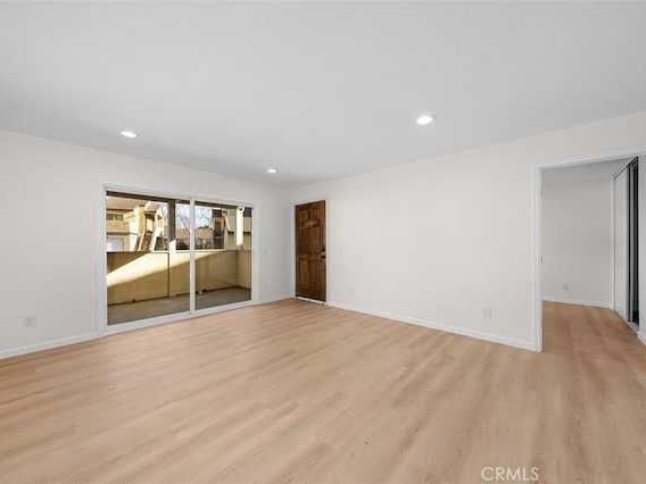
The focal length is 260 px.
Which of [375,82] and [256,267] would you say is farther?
[256,267]

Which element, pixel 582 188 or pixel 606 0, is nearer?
pixel 606 0

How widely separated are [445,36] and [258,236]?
428cm

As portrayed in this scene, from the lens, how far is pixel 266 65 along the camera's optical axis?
1710 mm

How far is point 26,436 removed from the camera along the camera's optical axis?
1.50 m

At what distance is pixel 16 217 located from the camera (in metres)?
2.58

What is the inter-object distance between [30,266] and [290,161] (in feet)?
11.0

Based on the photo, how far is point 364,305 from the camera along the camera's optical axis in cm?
449

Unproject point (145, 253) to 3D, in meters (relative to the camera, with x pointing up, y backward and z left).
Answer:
(-0.23, -4.73, 3.46)

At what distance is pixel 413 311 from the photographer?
3.93 meters

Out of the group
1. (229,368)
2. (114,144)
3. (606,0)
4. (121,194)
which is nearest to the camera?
(606,0)

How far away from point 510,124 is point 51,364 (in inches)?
206

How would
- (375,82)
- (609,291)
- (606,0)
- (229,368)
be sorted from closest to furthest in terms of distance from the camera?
(606,0) → (375,82) → (229,368) → (609,291)

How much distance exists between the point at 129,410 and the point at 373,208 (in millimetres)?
3890

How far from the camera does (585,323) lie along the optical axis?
4.05 meters

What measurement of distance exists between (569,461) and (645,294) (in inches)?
122

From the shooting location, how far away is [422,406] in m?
1.95

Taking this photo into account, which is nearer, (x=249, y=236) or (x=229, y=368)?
(x=229, y=368)

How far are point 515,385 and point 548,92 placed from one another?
7.92 ft

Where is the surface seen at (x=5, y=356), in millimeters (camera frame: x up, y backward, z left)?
(-1208, -2497, 3368)

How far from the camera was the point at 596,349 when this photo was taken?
10.1 feet

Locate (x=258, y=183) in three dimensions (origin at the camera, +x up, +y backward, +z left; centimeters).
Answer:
(119, -512, 133)

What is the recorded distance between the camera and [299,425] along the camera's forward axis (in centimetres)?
169
